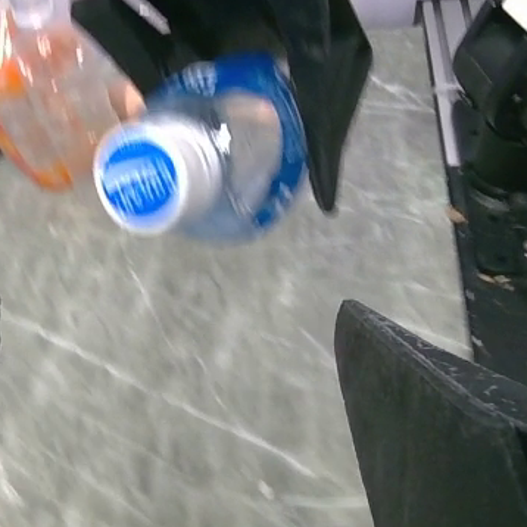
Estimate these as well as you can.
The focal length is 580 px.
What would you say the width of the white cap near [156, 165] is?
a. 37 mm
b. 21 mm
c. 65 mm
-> a
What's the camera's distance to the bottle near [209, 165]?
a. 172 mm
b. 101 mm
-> a
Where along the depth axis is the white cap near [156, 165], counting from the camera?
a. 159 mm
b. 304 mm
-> a
